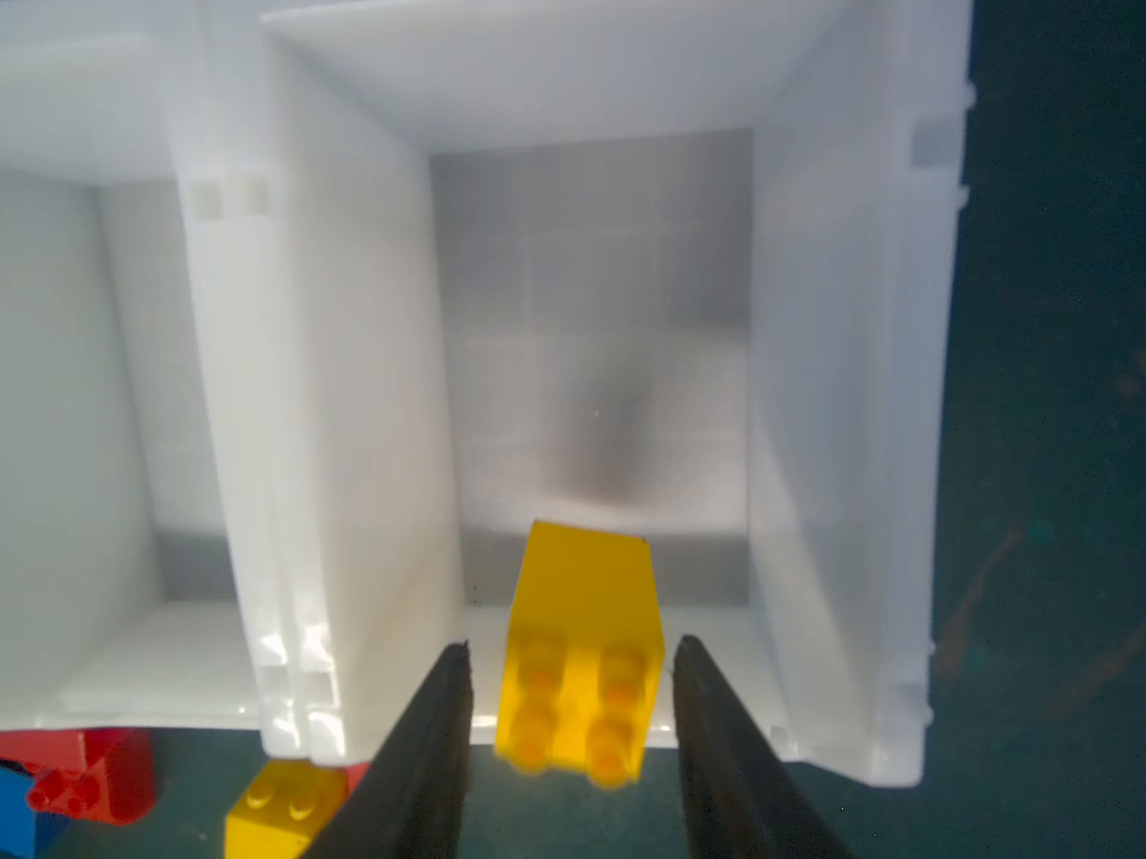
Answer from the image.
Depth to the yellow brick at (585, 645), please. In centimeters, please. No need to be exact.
10 centimeters
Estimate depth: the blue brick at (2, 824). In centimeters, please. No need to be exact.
20 centimeters
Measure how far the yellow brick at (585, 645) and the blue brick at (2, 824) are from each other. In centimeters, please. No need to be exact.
29 centimeters
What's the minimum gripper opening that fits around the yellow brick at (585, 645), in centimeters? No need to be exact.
3 centimeters
